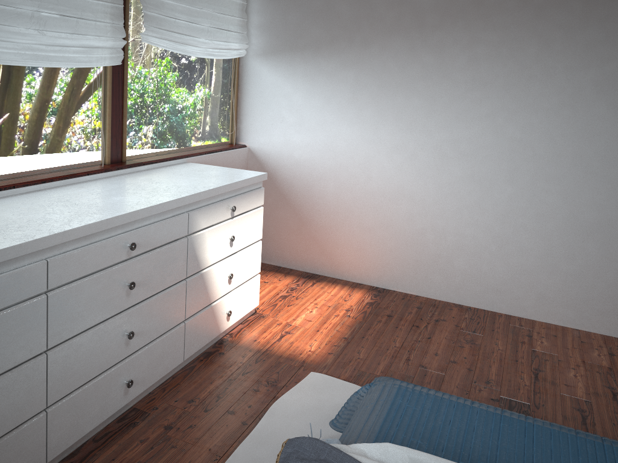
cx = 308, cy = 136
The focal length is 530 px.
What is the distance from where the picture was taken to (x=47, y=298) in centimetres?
179

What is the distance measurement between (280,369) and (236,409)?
15.1 inches

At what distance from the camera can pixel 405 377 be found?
263cm

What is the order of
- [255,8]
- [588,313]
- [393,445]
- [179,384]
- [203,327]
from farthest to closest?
[255,8]
[588,313]
[203,327]
[179,384]
[393,445]

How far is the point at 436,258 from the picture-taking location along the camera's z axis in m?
3.61

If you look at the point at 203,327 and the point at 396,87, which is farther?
the point at 396,87

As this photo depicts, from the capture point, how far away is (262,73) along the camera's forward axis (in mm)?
4042

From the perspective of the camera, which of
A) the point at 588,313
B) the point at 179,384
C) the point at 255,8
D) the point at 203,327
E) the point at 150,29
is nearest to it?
the point at 179,384

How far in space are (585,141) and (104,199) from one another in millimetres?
2728

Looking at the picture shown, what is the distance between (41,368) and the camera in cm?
179

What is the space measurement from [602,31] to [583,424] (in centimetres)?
212

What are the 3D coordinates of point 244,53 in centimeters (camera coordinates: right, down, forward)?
(-49, -63, 401)

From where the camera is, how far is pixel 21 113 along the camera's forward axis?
2.43 m

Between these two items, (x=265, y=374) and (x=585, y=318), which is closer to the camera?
(x=265, y=374)

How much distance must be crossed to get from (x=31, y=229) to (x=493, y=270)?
278 centimetres

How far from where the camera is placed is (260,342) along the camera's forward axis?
2903 millimetres

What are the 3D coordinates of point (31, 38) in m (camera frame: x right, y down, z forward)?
(-1.22, -0.43, 2.31)

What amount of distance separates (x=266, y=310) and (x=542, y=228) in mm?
1816

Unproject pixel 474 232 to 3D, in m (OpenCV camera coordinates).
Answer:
(1.10, 0.64, 3.49)

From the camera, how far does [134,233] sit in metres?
2.15

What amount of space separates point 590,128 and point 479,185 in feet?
2.44

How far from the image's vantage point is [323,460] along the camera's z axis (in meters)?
1.43

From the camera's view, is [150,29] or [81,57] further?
[150,29]
